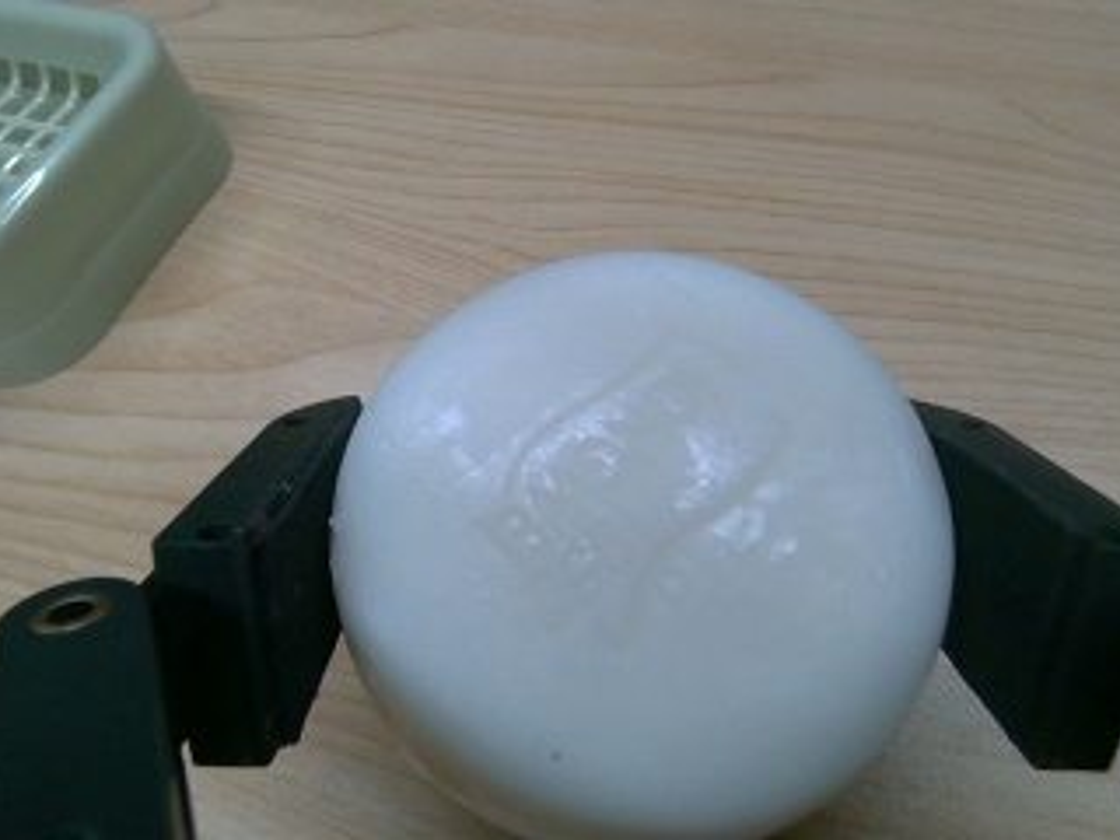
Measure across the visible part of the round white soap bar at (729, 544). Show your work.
Actual size ≈ 6.0 cm
Opposite edges: (337, 544), (950, 544)
Size in pixels = 950 - 337 = 613 px
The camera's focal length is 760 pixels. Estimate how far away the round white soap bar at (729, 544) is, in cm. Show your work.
Depth = focal length · actual size / size in pixels = 760 · 6.0 / 613 = 7.4 cm
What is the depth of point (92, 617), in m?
0.063
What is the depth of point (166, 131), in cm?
17.2
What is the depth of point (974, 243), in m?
0.160
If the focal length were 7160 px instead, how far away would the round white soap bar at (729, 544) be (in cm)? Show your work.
Depth = focal length · actual size / size in pixels = 7160 · 6.0 / 613 = 70.1 cm
